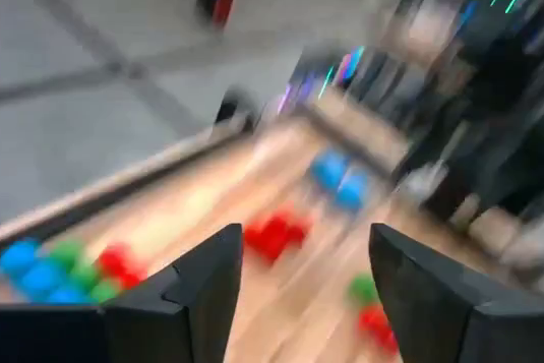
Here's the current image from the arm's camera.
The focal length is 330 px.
Question: Which side of the blue block at pixel (18,257), right or left from the camera's view, can a gripper come in from sideways with no risk of bumping the green block at pixel (362,291)?
Answer: Left.

Question: Would moving the gripper leftward in the image take it from the blue block at pixel (18,257) toward the green block at pixel (362,291)?
Answer: No.

